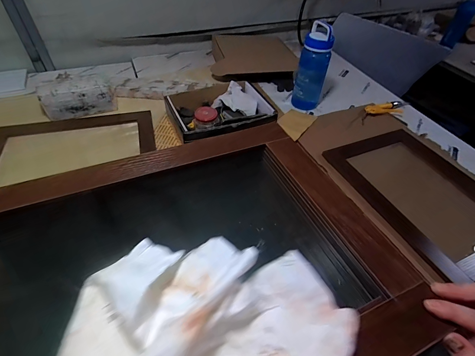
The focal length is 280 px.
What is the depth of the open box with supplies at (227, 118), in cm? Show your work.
Opposite edges: (171, 121), (265, 99)
Actual span: about 31.5 cm
Span in the image = sqrt((265 - 171)^2 + (121 - 99)^2) = 97 px
Distance = focal length * actual span / span in the image = 280 * 31.5 / 97 = 90.9 cm
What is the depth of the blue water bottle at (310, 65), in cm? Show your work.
Opposite edges: (325, 21), (301, 110)
Actual span: about 33.0 cm
Span in the image = sqrt((325 - 301)^2 + (110 - 21)^2) = 92 px
Distance = focal length * actual span / span in the image = 280 * 33.0 / 92 = 100.4 cm
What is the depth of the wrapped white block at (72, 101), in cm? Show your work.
Opposite edges: (39, 104), (114, 90)
Actual span: about 25.8 cm
Span in the image = sqrt((114 - 39)^2 + (104 - 90)^2) = 76 px
Distance = focal length * actual span / span in the image = 280 * 25.8 / 76 = 95.1 cm
